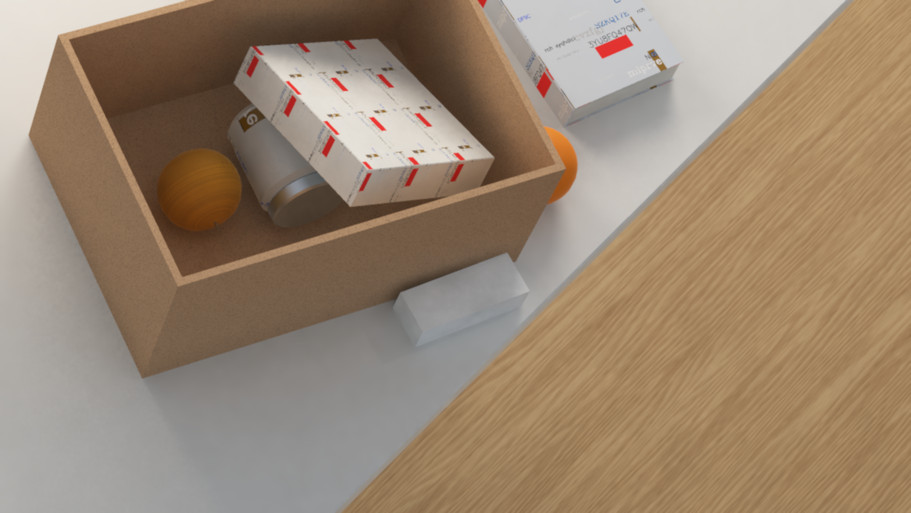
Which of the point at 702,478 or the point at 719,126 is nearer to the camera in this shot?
the point at 719,126

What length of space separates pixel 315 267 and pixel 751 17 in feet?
2.053

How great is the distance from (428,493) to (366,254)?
87.4 centimetres

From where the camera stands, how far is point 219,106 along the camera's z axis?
3.430m

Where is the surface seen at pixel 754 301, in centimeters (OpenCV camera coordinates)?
(34.7, 5.2, 431.8)

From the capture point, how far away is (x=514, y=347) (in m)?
4.207

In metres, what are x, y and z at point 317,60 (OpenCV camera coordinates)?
(-0.123, -0.175, 3.343)

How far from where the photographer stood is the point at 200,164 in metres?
3.306

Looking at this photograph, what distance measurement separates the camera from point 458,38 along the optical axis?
3394 mm

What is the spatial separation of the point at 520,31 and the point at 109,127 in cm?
49.5

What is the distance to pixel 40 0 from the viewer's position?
3.441m

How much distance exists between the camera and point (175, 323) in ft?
10.502

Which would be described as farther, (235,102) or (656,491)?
(656,491)

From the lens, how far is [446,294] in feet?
11.028

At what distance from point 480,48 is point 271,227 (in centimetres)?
25.0

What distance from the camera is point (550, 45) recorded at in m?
3.519

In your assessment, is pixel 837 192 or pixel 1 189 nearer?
pixel 1 189
